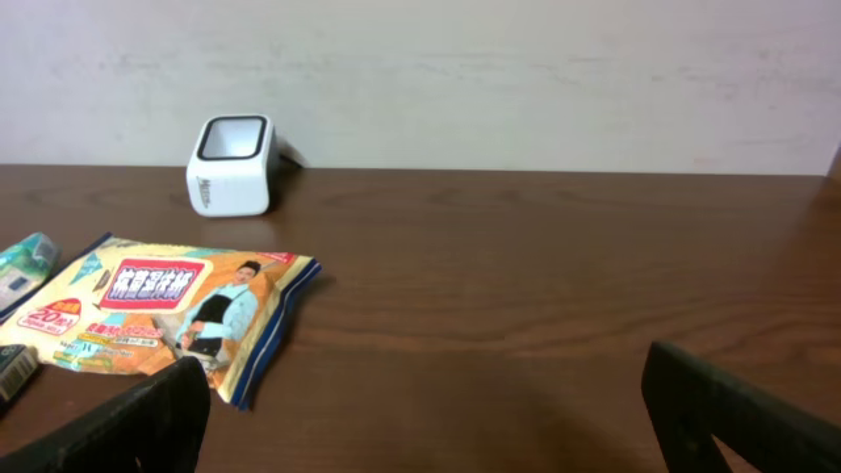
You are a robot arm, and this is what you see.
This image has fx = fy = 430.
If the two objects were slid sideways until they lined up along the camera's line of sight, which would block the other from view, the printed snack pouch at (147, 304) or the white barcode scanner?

The printed snack pouch

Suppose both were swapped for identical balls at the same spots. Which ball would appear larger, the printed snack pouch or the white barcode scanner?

The printed snack pouch

